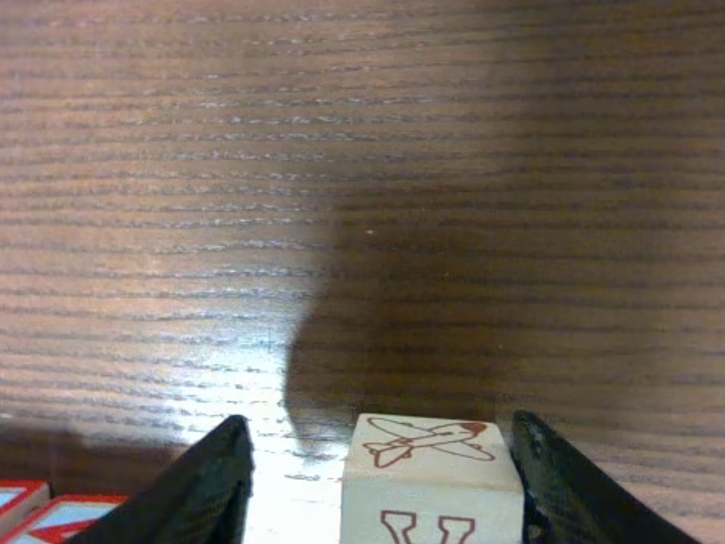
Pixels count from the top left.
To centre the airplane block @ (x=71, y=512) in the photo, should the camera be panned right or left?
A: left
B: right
A
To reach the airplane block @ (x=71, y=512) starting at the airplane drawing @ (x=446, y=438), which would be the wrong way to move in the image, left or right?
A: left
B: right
B
